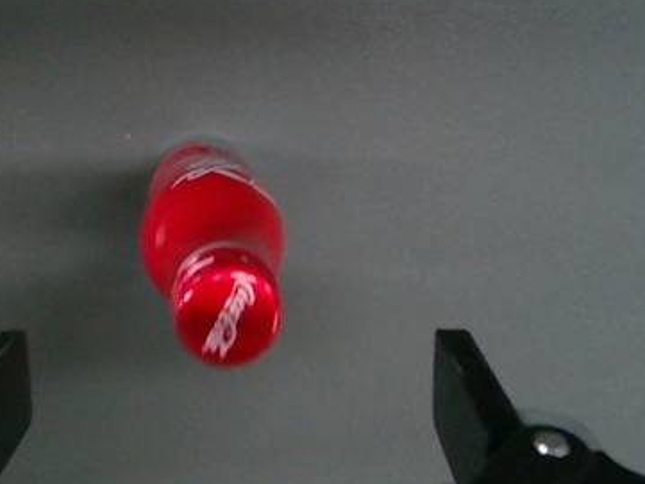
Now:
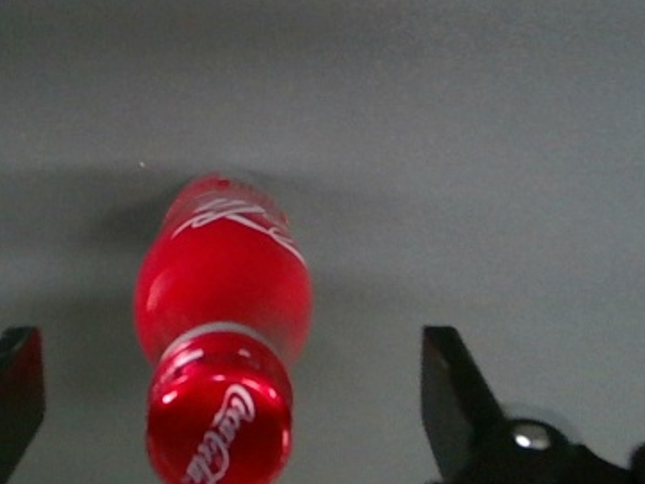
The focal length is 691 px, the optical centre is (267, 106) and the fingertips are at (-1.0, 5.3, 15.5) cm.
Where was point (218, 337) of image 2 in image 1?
[221, 250]
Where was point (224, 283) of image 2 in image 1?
[218, 219]
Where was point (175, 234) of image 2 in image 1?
[173, 187]
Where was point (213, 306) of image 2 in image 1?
[211, 236]
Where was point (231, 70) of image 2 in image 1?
[206, 54]
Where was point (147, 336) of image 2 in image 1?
[155, 266]
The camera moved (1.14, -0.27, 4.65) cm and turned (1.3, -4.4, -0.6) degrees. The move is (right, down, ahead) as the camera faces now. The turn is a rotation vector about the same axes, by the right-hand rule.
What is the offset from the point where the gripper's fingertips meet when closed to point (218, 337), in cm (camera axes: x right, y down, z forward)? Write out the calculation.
Same point in image 1: (221, 250)
Lens distortion: small
Corrected for the turn = (221, 250) rotated by (-1.3, 4.4, 0.6) degrees = (272, 266)
Parallax in y = 266 - 337 = -71 px
Pixels from centre = 266 - 106 = 160 px
Depth = (focal length × move down - pixels from centre × move ahead) / parallax = (691 × (-0.27) - 160 × 4.65) / (-71) = (-186.57 - 744) / (-71) = -930.57 / (-71) = 13.1 cm
Right of the camera = (x - centre x) × depth / focal length = (218 - 267) × 13.1 / 691 = -0.9 cm
Down from the camera = (y - centre y) × depth / focal length = (337 - 106) × 13.1 / 691 = 4.4 cm
Offset = (right, down, depth) - fingertips = (-0.9, 4.4, 13.1) - (-1.0, 5.3, 15.5) = (0.1, -0.9, -2.4) cm
Would closing now pinch that exact spot? maybe
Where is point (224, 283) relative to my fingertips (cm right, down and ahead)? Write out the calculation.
Same point in image 1: (218, 219)
Lens distortion: small
Corrected for the turn = (218, 219) rotated by (-1.3, 4.4, 0.6) degrees = (270, 235)
Parallax in y = 235 - 283 = -48 px
Pixels from centre = 235 - 106 = 129 px
Depth = (focal length × move down - pixels from centre × move ahead) / parallax = (691 × (-0.27) - 129 × 4.65) / (-48) = (-186.57 - 599.85) / (-48) = -786.42 / (-48) = 16.4 cm
Right of the camera = (x - centre x) × depth / focal length = (224 - 267) × 16.4 / 691 = -1.0 cm
Down from the camera = (y - centre y) × depth / focal length = (283 - 106) × 16.4 / 691 = 4.2 cm
Offset = (right, down, depth) - fingertips = (-1.0, 4.2, 16.4) - (-1.0, 5.3, 15.5) = (0.0, -1.1, 0.9) cm
Would closing now pinch that exact spot? maybe
